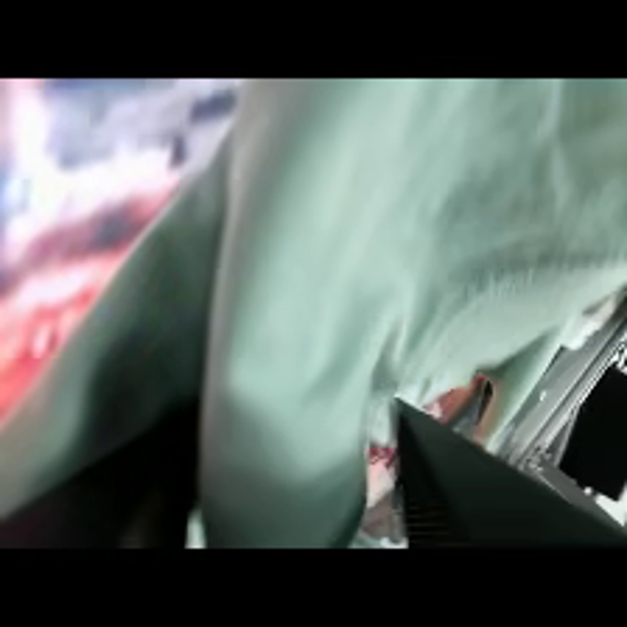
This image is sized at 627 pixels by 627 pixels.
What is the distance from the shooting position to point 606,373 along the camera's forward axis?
741mm

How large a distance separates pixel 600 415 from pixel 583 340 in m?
0.09

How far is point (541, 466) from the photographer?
2.033ft

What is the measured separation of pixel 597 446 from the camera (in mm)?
725

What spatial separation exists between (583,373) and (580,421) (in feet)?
0.17

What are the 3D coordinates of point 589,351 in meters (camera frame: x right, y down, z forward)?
(0.334, 0.031, 0.754)

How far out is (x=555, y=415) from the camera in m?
0.67

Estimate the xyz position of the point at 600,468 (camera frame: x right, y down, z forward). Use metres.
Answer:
(0.337, 0.159, 0.733)

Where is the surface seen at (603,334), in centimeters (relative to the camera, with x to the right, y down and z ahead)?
(36.4, 1.2, 78.4)

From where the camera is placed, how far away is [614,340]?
78.4 centimetres

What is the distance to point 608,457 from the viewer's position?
72.1 cm

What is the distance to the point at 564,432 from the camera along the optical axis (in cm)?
71.2

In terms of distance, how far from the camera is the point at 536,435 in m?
0.65

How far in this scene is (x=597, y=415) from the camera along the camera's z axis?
28.33 inches
